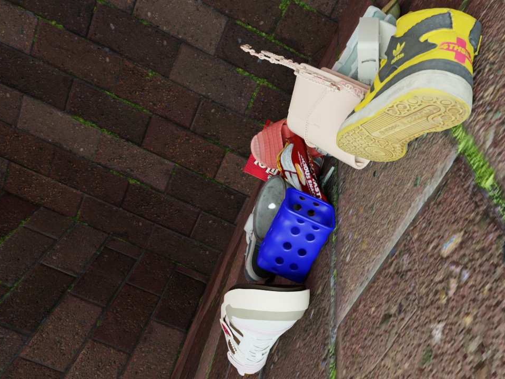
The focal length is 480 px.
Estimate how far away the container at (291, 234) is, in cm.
76.6
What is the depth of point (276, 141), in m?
1.137
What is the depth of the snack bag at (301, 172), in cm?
87.9
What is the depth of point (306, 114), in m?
0.627
